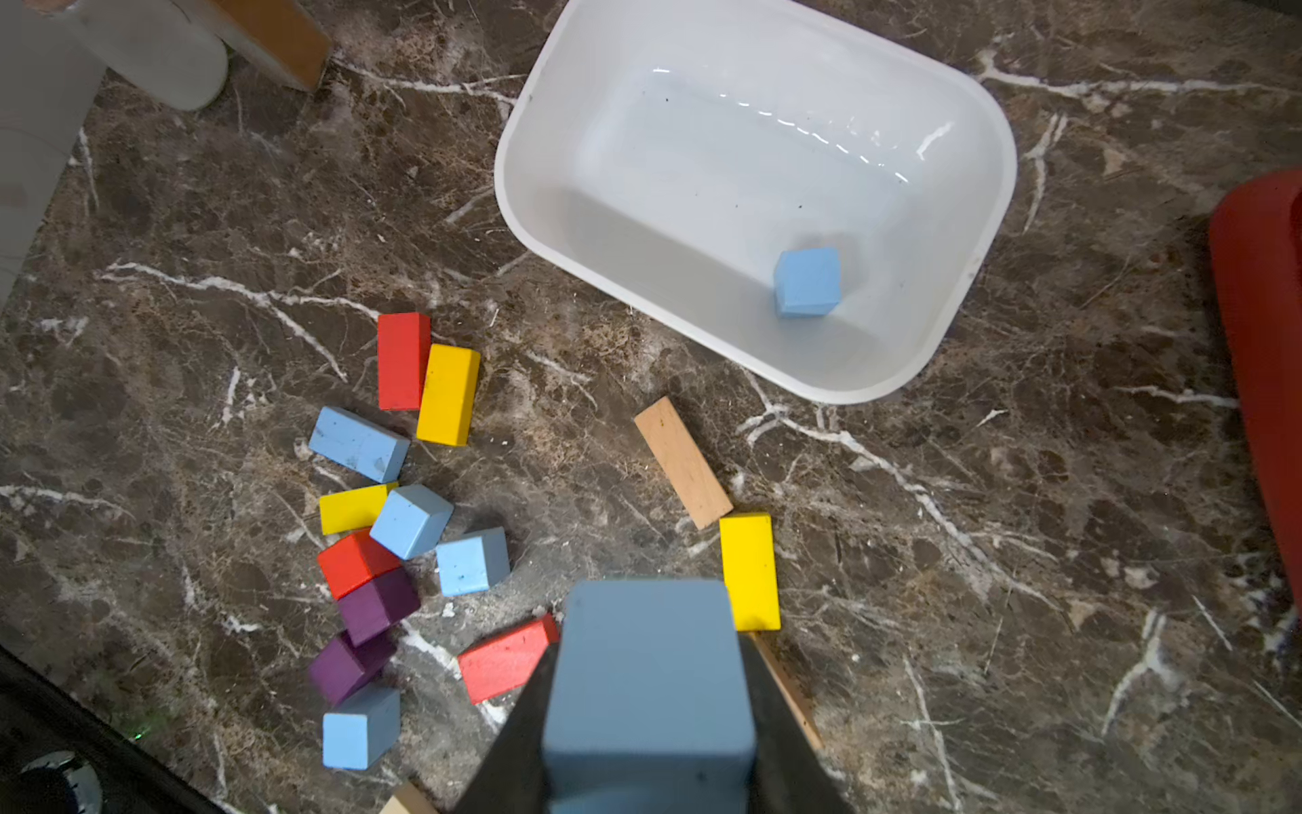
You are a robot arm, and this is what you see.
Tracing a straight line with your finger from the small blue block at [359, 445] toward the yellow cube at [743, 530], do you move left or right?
Right.
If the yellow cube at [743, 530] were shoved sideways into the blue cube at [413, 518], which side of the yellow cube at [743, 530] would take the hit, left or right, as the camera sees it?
Left.
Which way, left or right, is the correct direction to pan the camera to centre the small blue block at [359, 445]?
Left.
